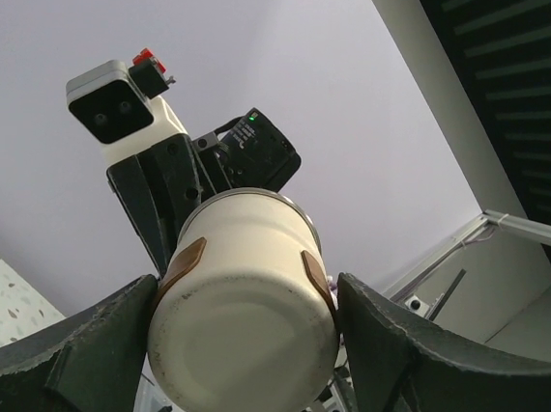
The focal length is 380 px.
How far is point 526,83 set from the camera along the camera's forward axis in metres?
2.20

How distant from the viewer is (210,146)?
0.25 meters

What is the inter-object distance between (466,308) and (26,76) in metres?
2.96

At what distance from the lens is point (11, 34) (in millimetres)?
691

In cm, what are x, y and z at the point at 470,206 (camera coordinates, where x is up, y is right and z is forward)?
(-0.3, 50.0, 97.0)

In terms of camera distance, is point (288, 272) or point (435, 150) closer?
point (288, 272)

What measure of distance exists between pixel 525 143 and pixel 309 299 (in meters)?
2.94

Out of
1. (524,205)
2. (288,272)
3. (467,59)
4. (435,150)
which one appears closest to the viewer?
(288,272)

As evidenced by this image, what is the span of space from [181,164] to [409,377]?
0.19 meters

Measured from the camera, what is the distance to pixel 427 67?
8.019 feet

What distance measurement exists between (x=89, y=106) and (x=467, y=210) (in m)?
0.96

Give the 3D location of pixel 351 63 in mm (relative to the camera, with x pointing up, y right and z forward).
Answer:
(311, 165, 828)

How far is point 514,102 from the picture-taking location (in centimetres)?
235.4

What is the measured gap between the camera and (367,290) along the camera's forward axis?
12.0cm

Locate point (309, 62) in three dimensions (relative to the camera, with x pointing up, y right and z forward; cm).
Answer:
(30.6, 7.3, 80.9)

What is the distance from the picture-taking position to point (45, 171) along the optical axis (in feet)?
2.45

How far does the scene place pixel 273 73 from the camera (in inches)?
31.43

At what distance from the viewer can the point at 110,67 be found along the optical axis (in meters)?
0.23

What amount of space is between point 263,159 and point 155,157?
11.1cm

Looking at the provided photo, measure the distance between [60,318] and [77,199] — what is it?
25.0 centimetres

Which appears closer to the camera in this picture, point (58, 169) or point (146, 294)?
point (146, 294)

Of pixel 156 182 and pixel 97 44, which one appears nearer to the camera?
pixel 156 182

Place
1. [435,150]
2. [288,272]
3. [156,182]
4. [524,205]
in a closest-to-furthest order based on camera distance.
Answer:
[288,272], [156,182], [435,150], [524,205]
